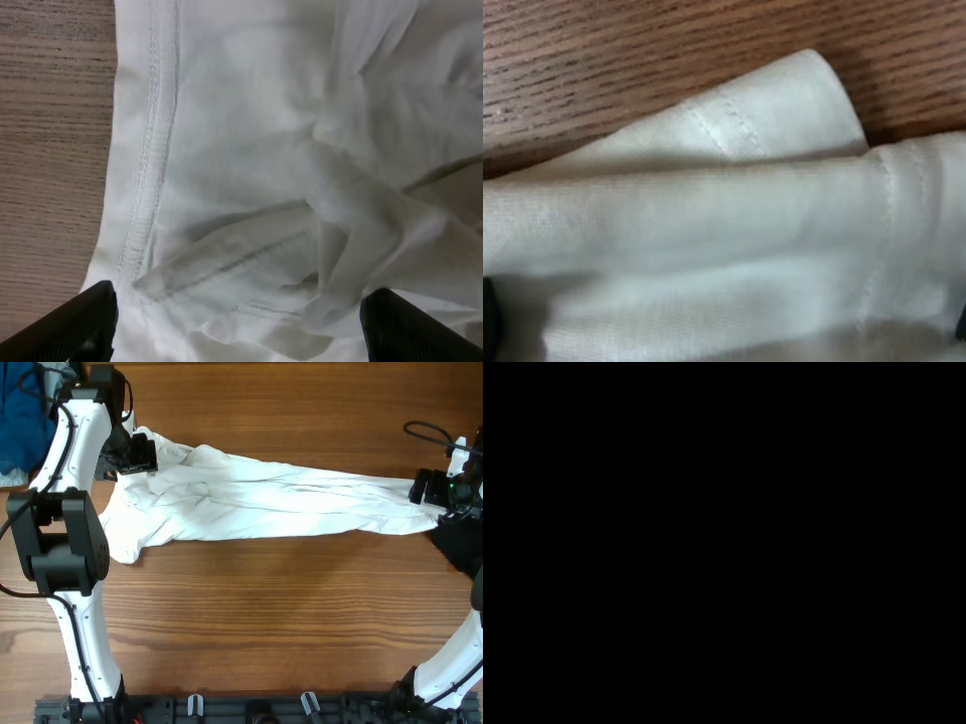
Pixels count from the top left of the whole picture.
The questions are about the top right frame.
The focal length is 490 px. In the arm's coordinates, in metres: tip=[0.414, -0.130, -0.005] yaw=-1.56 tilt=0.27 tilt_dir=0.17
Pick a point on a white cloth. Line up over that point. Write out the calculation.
White cloth: at (764, 231)
Where the gripper would land: (743, 303)
Offset right in the image ~ 0.004 m
Offset up in the image ~ 0.016 m
Image right, in the arm's axes = (cos(yaw), sin(yaw)) = (cos(-1.56), sin(-1.56)) = (0.011, -1.000)
Image up, in the arm's axes = (-sin(yaw), cos(yaw)) = (1.000, 0.011)
Move = offset right * image right + offset up * image up = 0.004 * (0.011, -1.000) + 0.016 * (1.000, 0.011) = (0.016, -0.004) m
New position = tip + move = (0.414, -0.130) + (0.016, -0.004) = (0.430, -0.134) m
Length of the move = sqrt(0.016**2 + (-0.004)**2) = 0.016 m
Already lined up (within 0.02 m)? 0.016 < 0.02, so yes
